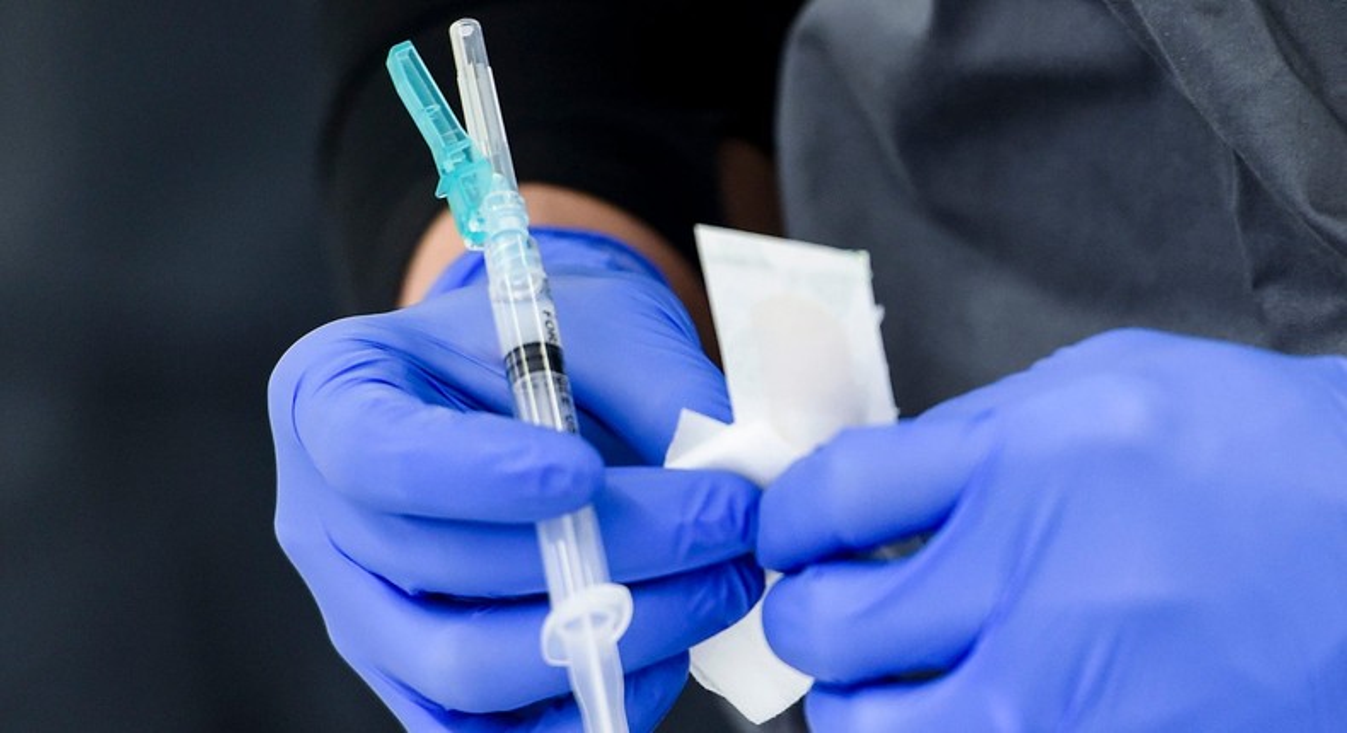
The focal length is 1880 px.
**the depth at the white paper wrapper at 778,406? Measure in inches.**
around 13.8 inches

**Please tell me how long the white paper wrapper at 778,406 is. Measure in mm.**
around 88 millimetres

